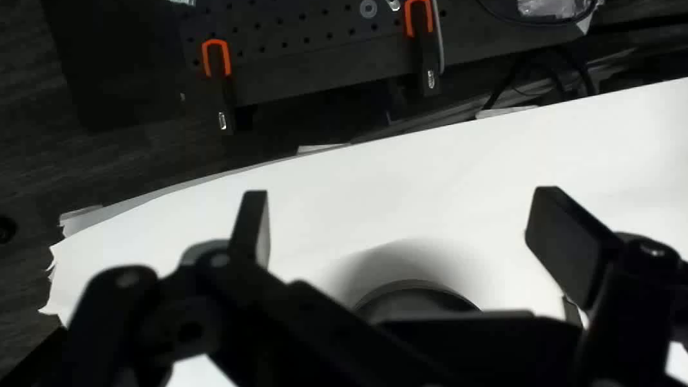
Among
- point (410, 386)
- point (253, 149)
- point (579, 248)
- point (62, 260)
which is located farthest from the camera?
point (253, 149)

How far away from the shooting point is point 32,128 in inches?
52.10

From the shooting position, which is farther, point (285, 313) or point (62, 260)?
point (62, 260)

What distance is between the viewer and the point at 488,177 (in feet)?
1.574

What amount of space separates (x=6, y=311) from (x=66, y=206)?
1.432 feet

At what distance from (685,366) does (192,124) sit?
118.3cm

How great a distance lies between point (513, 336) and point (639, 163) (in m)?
0.469

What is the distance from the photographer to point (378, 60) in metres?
0.481

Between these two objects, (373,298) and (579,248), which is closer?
(579,248)

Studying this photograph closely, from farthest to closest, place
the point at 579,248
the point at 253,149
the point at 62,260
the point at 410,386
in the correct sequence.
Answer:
the point at 253,149
the point at 62,260
the point at 579,248
the point at 410,386

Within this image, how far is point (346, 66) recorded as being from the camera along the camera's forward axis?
482 mm

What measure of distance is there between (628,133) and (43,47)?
1.411 m

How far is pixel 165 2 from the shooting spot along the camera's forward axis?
0.470 m

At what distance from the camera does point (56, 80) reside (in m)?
1.291

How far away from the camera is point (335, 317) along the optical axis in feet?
0.290

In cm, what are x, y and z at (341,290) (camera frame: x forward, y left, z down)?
(51.5, 0.3, 10.5)

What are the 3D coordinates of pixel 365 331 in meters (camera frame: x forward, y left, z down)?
(0.084, -0.004, 0.025)

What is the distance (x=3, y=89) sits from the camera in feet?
4.259

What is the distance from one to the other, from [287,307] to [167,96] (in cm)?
45.1

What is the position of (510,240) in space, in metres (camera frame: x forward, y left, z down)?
(0.498, -0.175, 0.049)

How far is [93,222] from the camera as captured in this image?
0.444 m

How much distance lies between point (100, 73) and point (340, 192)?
0.917ft

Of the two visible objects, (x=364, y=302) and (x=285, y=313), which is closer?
(x=285, y=313)
